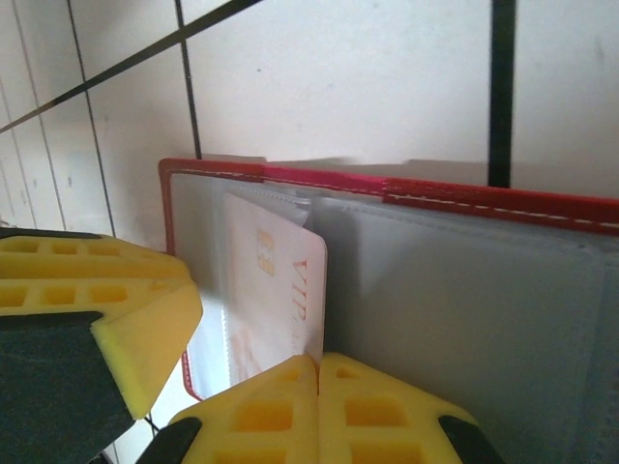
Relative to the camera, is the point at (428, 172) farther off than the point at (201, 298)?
no

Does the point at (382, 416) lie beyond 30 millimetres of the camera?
yes

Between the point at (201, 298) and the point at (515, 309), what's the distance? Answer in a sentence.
The direct distance between the point at (201, 298) and the point at (515, 309) works out to 110 millimetres.

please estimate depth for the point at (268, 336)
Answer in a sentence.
Relative to the camera, the point at (268, 336) sits at a depth of 108 millimetres.

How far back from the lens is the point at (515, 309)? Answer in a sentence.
The distance between the lens and the point at (515, 309) is 66 millimetres.

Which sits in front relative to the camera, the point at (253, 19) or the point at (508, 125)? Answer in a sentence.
Looking at the point at (253, 19) and the point at (508, 125), the camera sits closer to the point at (508, 125).

